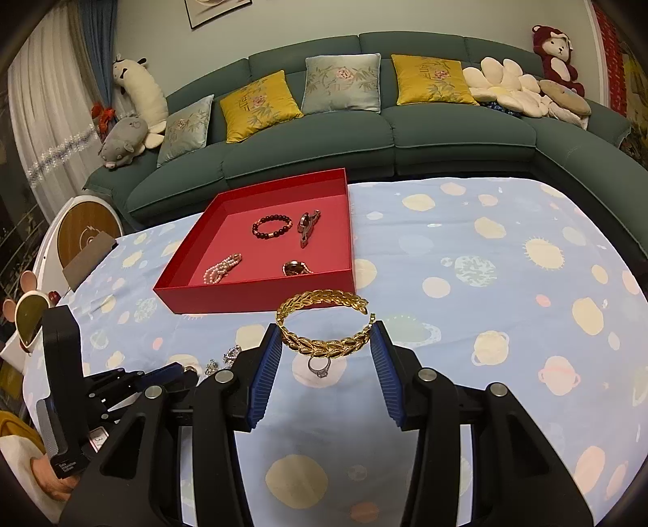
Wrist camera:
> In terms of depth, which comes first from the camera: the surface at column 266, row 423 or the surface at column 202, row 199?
the surface at column 266, row 423
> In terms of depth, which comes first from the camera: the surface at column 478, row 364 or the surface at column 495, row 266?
the surface at column 478, row 364
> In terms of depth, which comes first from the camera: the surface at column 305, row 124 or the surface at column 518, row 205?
the surface at column 518, row 205
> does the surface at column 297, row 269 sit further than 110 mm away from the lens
yes
